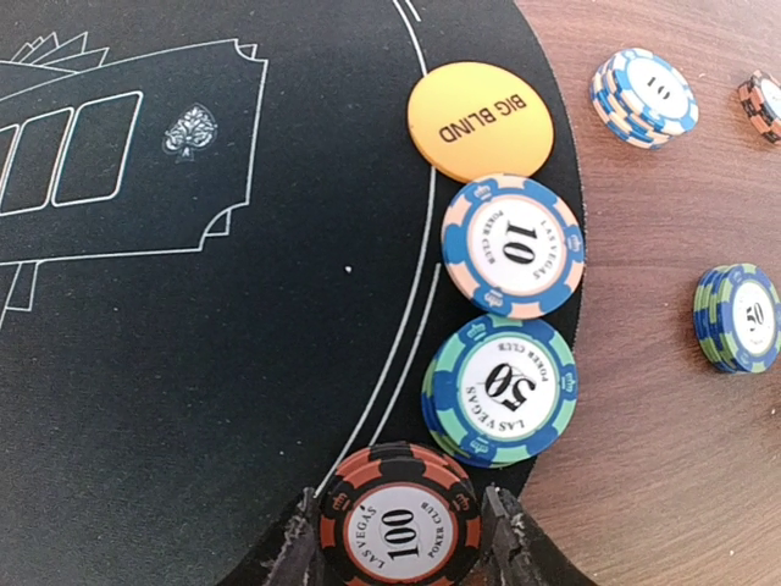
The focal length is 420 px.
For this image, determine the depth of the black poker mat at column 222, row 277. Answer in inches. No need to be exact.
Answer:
Looking through the camera, the black poker mat at column 222, row 277 is about 4 in away.
